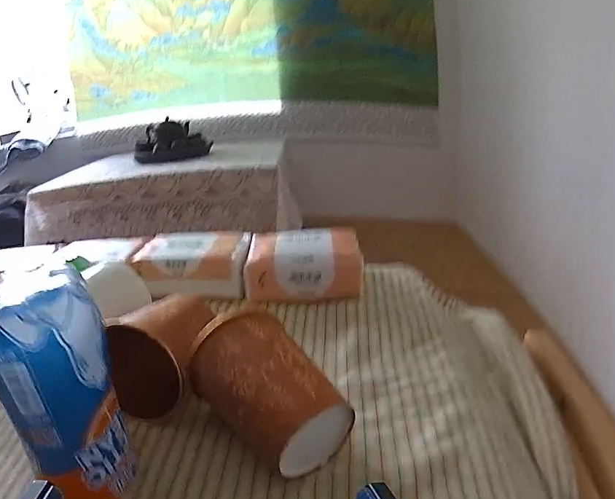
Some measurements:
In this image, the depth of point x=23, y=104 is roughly 223 cm.
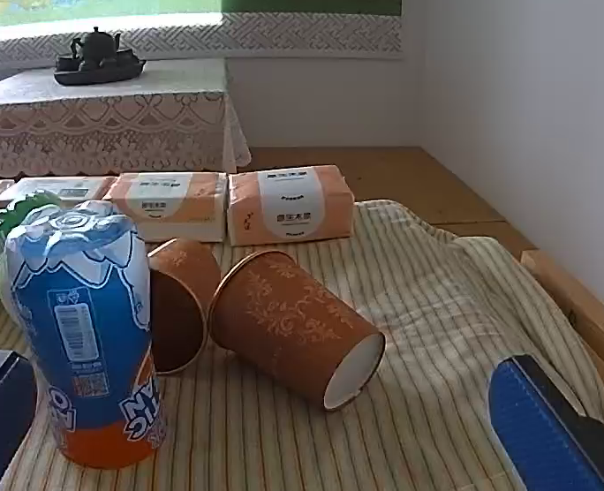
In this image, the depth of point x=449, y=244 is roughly 55 cm.
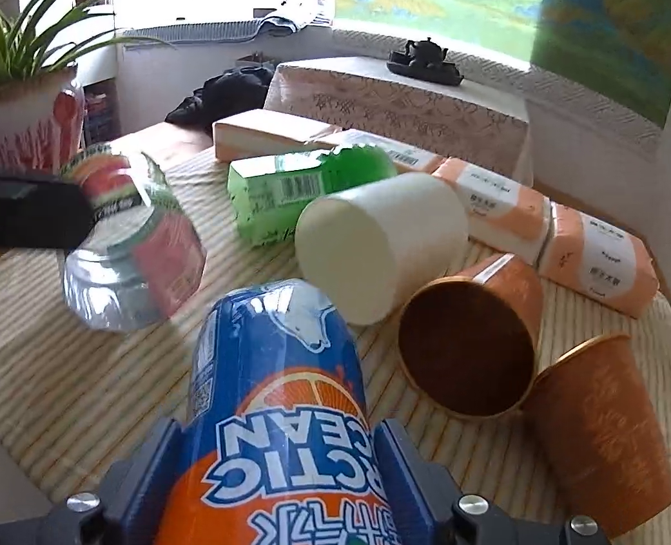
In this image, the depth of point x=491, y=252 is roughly 33 cm.
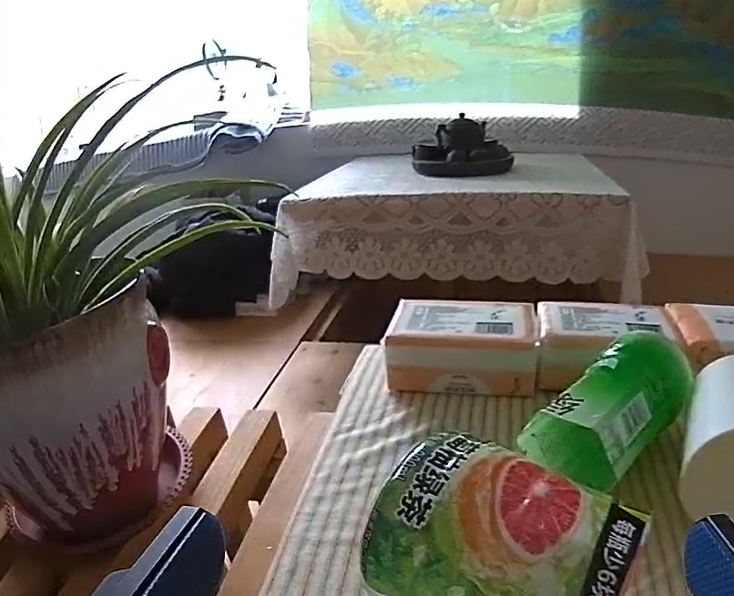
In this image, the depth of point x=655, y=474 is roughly 30 cm.
